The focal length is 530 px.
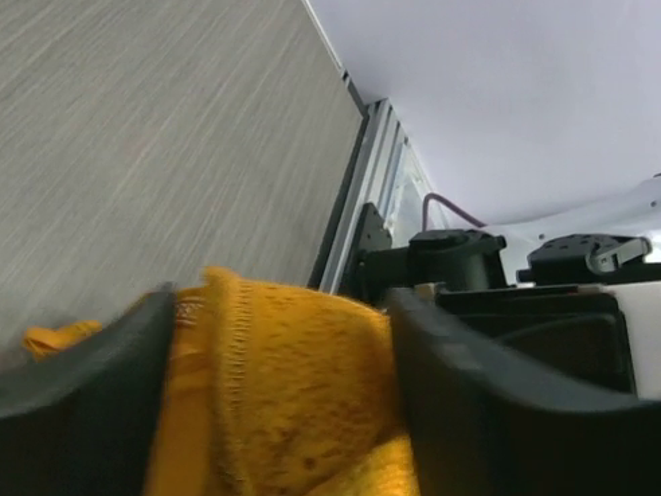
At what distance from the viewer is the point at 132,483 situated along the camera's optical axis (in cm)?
10.7

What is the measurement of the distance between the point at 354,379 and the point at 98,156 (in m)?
0.247

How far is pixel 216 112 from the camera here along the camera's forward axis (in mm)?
416

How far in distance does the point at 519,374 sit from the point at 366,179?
1.868ft

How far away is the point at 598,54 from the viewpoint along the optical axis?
663 mm

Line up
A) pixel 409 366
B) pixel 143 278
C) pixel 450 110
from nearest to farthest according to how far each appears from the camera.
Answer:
pixel 409 366 → pixel 143 278 → pixel 450 110

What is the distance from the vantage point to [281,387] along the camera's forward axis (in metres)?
0.125

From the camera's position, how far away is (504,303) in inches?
9.77

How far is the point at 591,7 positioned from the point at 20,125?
63.1 cm

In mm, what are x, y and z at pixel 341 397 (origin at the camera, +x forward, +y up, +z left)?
(128, -35, -3)

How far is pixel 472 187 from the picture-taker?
85.8 cm

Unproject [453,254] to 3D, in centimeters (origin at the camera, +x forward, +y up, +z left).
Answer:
(48.8, -0.6, -11.1)

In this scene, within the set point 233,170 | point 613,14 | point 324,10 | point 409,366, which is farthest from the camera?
point 324,10

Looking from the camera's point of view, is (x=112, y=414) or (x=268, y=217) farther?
(x=268, y=217)

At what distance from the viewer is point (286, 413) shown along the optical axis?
12.3 cm

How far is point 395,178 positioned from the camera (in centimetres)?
73.5

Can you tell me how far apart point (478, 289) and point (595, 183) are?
1.406 feet

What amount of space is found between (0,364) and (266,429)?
18.6cm

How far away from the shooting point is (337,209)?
0.580 metres

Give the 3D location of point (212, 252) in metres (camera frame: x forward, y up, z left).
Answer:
(0.387, -0.003, 0.087)

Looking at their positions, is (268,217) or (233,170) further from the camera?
(268,217)

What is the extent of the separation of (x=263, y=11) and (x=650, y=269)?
398 mm

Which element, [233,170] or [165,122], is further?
[233,170]
